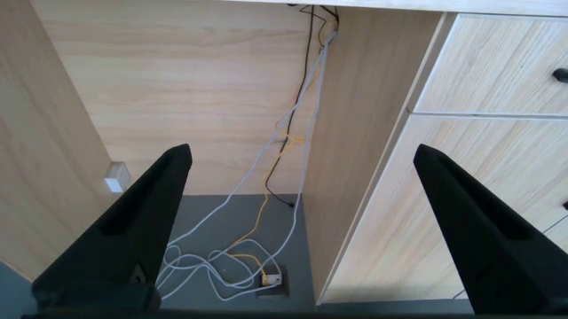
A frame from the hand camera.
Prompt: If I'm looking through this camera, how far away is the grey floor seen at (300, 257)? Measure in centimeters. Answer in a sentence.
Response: From where the picture was taken, the grey floor seen at (300, 257) is about 112.8cm away.

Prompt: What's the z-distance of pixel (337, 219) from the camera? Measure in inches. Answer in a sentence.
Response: The depth of pixel (337, 219) is 29.3in.

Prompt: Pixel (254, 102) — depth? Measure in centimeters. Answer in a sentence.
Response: The camera sees pixel (254, 102) at a depth of 96.7cm.

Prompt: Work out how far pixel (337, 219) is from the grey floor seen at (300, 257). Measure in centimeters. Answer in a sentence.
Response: The actual distance between pixel (337, 219) and the grey floor seen at (300, 257) is close to 44.2cm.

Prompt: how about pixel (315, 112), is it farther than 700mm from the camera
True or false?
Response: true

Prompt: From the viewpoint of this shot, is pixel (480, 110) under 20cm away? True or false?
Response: false

